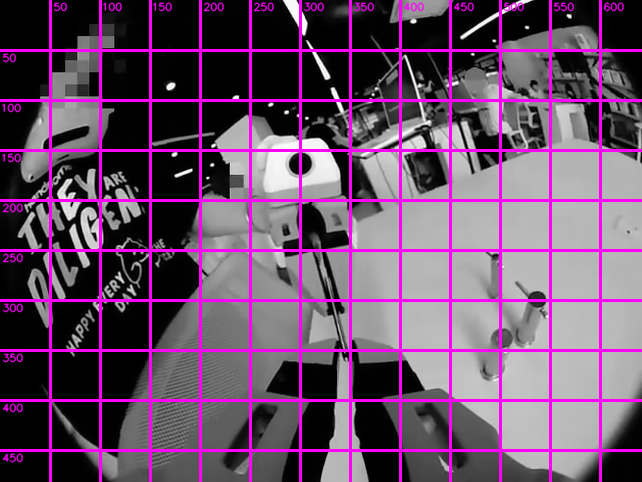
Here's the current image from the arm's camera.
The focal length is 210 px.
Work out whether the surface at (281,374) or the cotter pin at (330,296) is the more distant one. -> cotter pin at (330,296)
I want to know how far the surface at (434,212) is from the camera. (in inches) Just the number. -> 17.3
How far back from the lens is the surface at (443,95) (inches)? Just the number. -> 49.3
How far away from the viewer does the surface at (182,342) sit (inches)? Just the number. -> 7.6
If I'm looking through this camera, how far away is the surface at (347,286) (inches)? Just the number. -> 5.0
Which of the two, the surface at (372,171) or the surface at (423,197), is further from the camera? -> surface at (372,171)
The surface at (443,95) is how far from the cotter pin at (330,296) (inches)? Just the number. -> 75.5
